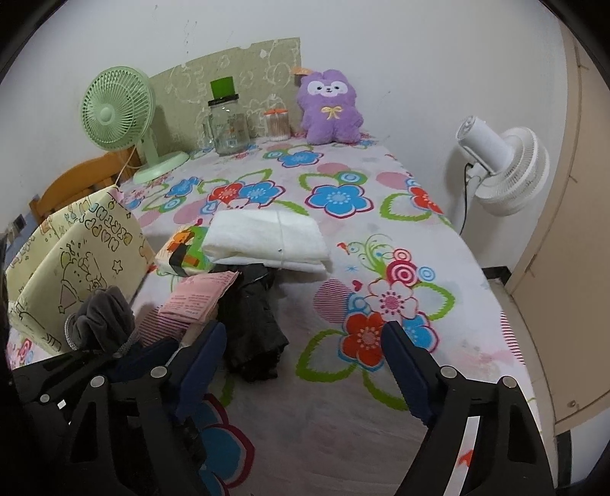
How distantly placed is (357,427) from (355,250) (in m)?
0.14

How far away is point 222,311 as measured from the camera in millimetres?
135

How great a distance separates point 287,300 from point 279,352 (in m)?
0.05

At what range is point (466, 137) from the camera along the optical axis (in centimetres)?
40.8

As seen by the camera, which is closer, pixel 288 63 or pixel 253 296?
pixel 253 296

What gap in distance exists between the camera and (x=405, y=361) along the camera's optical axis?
8.2 cm

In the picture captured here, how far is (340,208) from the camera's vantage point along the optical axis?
259mm

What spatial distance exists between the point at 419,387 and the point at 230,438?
10.6cm

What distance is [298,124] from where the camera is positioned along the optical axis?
55.6 centimetres

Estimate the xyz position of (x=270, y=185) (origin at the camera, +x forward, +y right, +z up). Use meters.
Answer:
(0.323, -0.046, 0.109)

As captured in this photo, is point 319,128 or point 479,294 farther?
point 319,128

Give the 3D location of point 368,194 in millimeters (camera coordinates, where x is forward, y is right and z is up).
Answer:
(280, 83, 85)

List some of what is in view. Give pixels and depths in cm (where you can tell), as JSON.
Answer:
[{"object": "wooden chair", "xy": [76, 183]}, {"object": "green desk fan", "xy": [122, 118]}, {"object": "glass jar", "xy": [227, 126]}, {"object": "white fan", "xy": [503, 168]}, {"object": "black bag", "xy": [252, 324], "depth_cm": 12.9}, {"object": "folded white cloth", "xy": [267, 240], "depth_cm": 15.6}]

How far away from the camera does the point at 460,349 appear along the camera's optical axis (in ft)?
0.41

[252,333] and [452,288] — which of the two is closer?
[252,333]

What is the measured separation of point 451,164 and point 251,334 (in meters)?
0.78

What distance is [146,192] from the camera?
1.327 feet

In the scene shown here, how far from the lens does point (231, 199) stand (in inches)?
12.00
